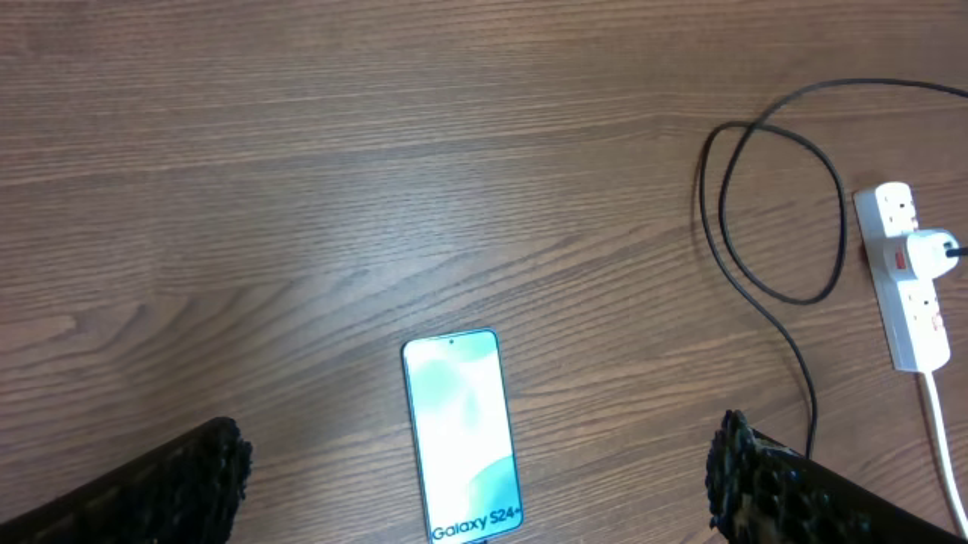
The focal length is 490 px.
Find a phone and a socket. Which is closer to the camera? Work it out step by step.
Phone: pixel (451, 363), depth ≈ 37.9 cm
Socket: pixel (915, 331), depth ≈ 52.3 cm
Depths: 37.9 < 52.3
Closer to the camera: phone
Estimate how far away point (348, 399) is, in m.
0.36
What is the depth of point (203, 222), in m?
0.34
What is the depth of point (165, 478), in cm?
7.5
